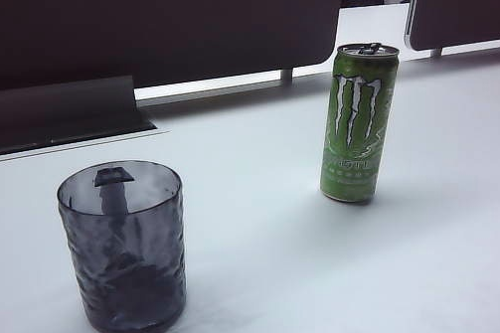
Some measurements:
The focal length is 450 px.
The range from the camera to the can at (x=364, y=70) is 39 cm.
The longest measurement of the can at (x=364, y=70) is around 15 cm.
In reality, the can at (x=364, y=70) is 5 cm wide.
